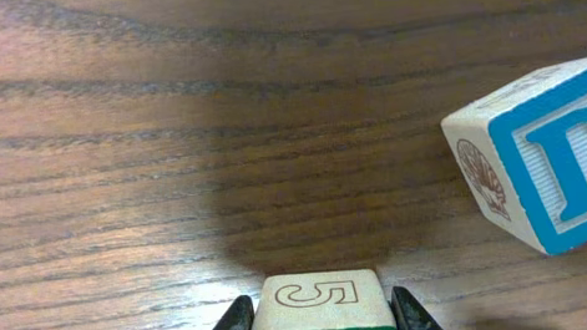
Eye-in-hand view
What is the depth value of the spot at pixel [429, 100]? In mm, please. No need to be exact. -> 103
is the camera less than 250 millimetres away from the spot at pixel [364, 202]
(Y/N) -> Y
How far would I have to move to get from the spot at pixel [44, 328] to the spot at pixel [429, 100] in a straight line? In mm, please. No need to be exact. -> 125
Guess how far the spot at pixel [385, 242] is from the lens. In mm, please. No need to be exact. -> 108
